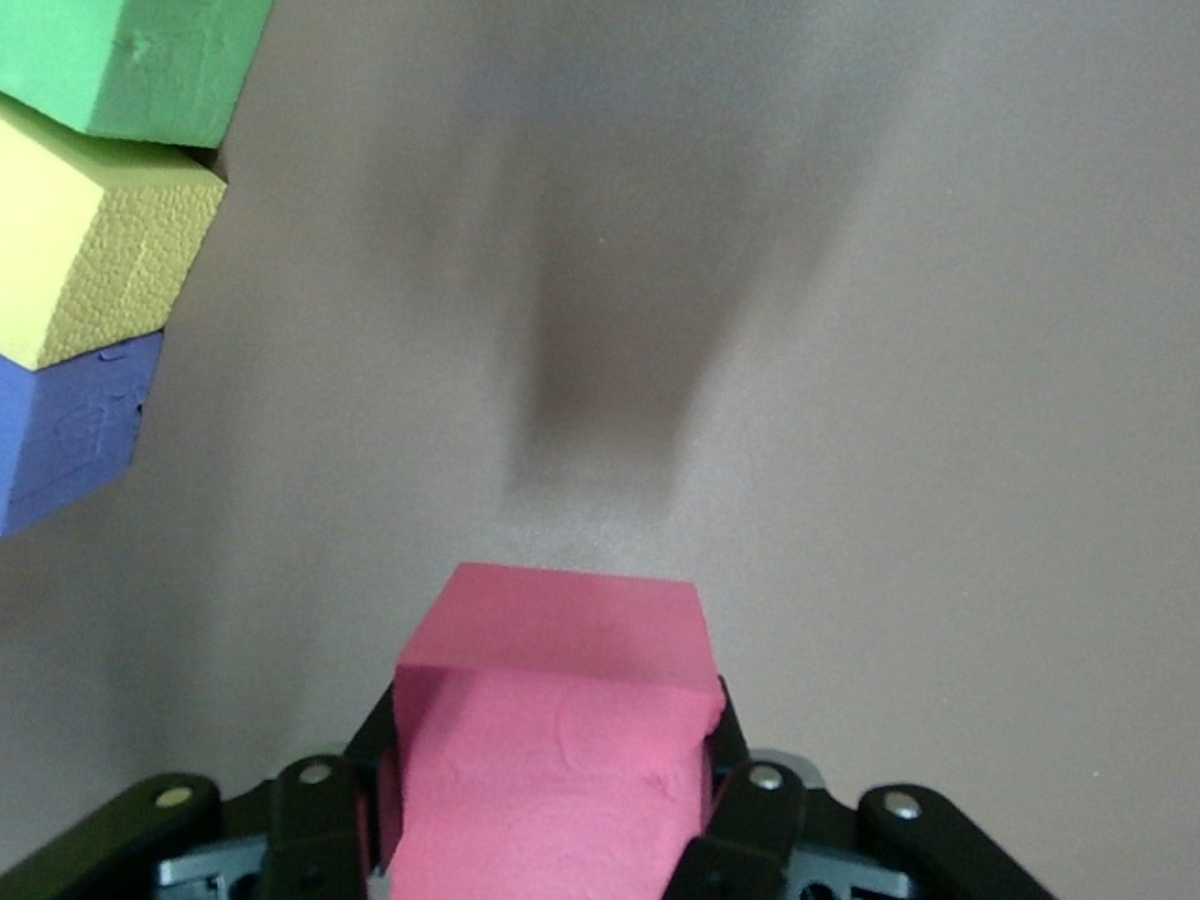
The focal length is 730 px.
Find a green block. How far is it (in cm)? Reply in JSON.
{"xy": [135, 70], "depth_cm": 18.0}
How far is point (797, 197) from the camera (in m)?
0.228
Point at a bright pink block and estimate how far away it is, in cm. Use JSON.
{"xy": [559, 702], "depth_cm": 12.7}
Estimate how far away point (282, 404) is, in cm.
26.2
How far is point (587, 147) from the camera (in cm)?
22.6
